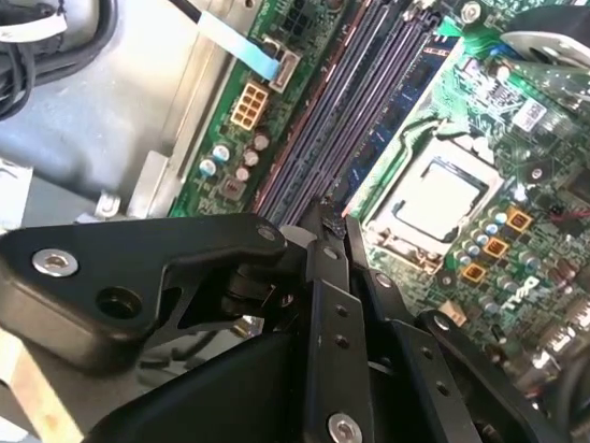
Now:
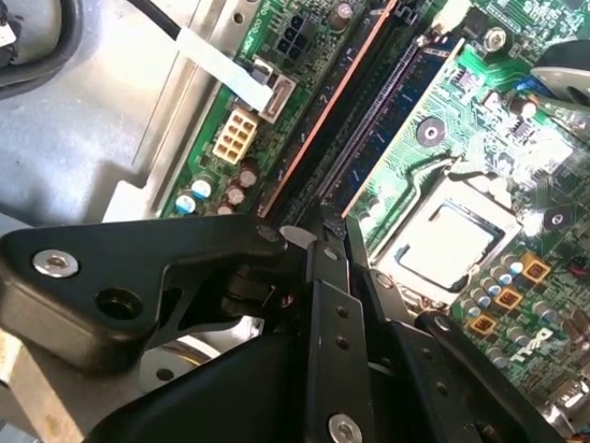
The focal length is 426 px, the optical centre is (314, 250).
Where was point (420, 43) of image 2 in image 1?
[406, 18]
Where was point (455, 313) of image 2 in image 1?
[448, 263]
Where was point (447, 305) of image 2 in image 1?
[441, 256]
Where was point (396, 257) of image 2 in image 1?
[392, 211]
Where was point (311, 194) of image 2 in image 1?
[316, 157]
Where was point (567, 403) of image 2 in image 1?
[556, 347]
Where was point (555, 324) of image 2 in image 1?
[540, 272]
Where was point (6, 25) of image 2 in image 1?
[61, 15]
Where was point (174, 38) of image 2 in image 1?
[196, 21]
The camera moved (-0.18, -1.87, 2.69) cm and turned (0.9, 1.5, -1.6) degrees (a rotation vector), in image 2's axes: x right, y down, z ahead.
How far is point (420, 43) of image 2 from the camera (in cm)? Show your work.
In image 1: (406, 18)
Lens distortion: small
With the camera's turn undone = (406, 18) rotated by (-0.9, -1.5, 1.6) degrees = (400, 30)
Disparity in x = 400 - 420 = -20 px
Pixels from centre = 400 - 314 = 86 px
Depth = (focal length * move right - pixels from centre * move ahead) / disparity = (426 * (-0.18) - 86 * 2.69) / (-20) = (-76.68 - 231.34) / (-20) = -308.02 / (-20) = 15.4 cm
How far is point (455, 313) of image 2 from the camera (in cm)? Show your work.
In image 1: (448, 263)
Lens distortion: small
With the camera's turn undone = (448, 263) rotated by (-0.9, -1.5, 1.6) degrees = (435, 273)
Disparity in y = 273 - 313 = -40 px
Pixels from centre = 273 - 250 = 23 px
Depth = (focal length * move down - pixels from centre * move ahead) / disparity = (426 * (-1.87) - 23 * 2.69) / (-40) = (-796.62 - 61.87) / (-40) = -858.49 / (-40) = 21.5 cm
